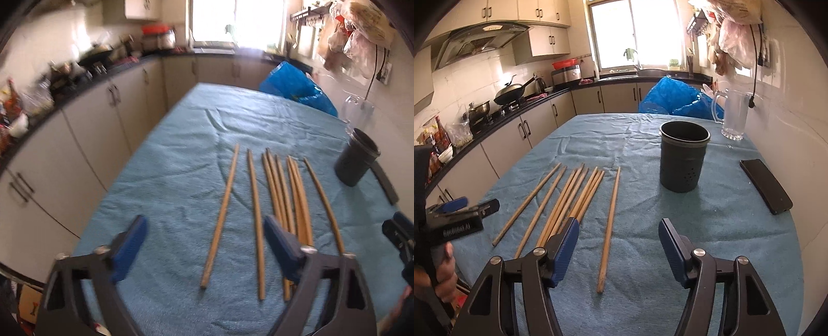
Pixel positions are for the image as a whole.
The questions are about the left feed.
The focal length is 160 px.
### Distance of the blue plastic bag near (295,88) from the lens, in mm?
677

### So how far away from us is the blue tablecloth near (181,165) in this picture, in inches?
9.9

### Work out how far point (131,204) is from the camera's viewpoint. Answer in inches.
7.8

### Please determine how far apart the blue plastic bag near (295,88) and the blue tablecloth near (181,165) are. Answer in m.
0.815

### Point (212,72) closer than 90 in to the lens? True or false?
True.

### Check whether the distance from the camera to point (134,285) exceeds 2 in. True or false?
True.

